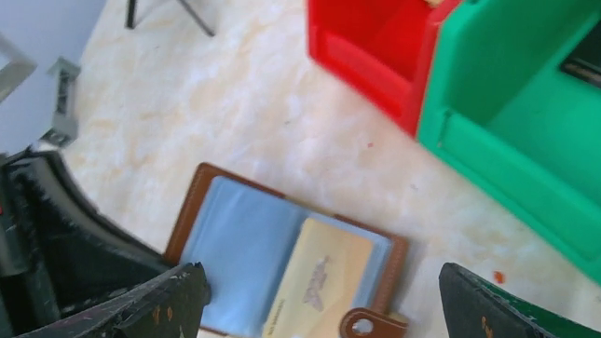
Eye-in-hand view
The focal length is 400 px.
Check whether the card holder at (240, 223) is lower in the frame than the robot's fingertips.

no

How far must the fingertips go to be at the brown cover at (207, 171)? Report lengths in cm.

13.0

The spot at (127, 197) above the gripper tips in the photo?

yes

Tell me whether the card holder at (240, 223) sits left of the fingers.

yes

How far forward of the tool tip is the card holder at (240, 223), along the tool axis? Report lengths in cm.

7.9

